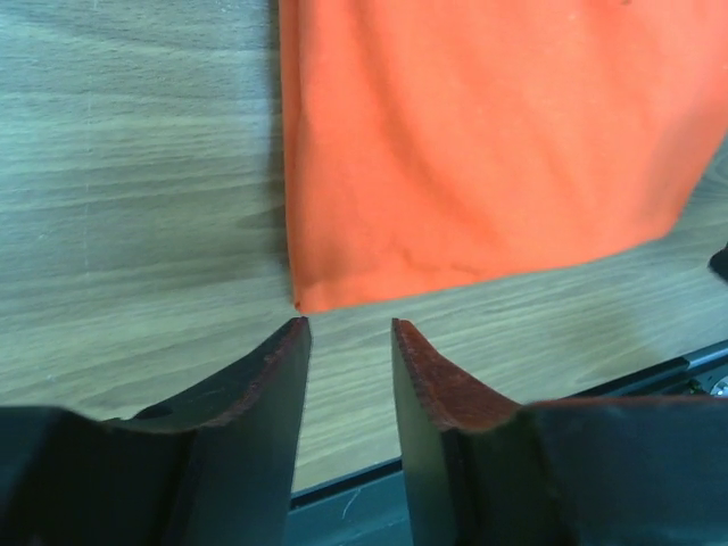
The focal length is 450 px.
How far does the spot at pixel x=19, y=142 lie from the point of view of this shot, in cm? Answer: 11.5 cm
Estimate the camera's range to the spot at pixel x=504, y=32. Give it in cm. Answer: 14.9 cm
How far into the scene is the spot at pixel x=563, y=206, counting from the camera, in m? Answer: 0.206 m
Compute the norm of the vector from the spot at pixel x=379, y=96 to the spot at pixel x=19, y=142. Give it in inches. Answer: 4.0 in
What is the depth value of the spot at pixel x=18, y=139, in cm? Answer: 11.4 cm
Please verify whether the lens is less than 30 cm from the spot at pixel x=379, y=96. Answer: yes
